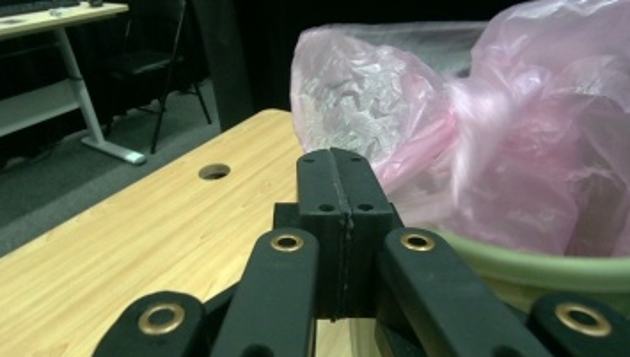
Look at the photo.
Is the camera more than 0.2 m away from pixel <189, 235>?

Yes.

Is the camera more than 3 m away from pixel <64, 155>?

No.

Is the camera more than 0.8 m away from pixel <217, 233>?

No.

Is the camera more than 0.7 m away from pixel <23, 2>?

Yes.

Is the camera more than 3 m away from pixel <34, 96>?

No.

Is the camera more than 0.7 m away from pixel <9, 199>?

Yes.

